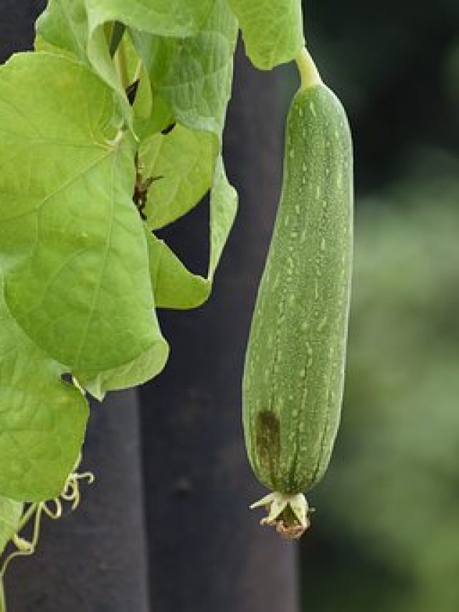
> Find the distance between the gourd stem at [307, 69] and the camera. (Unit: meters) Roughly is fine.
Looks like 1.03 m.
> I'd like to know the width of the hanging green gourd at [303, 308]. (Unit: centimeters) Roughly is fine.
I'd put it at 4 cm.
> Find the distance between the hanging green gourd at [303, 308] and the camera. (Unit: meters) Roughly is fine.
The depth is 1.02 m.
